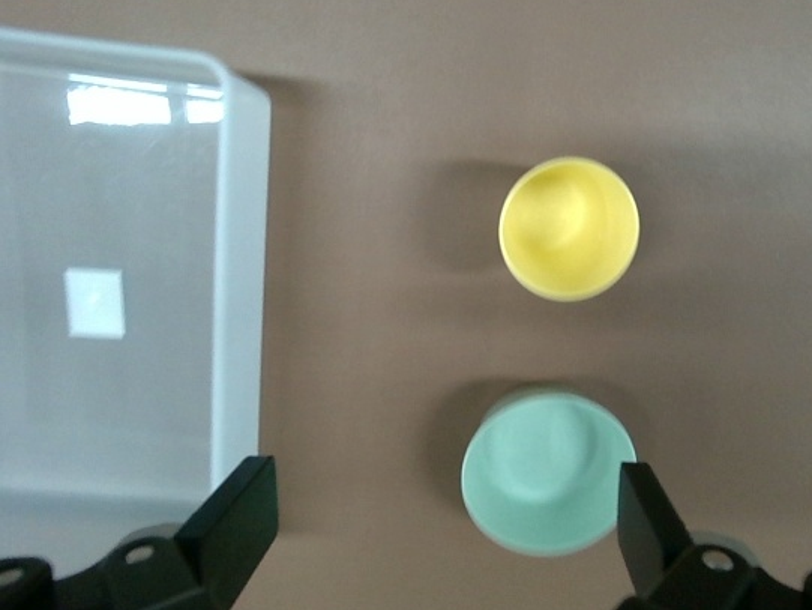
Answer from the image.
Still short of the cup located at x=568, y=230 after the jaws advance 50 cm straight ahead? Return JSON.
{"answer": false}
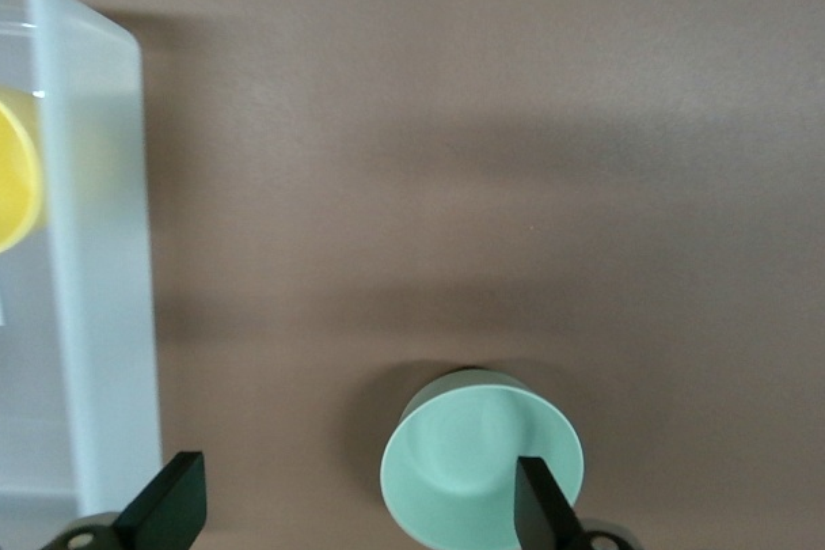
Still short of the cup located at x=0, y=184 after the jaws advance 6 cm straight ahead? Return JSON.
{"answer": true}
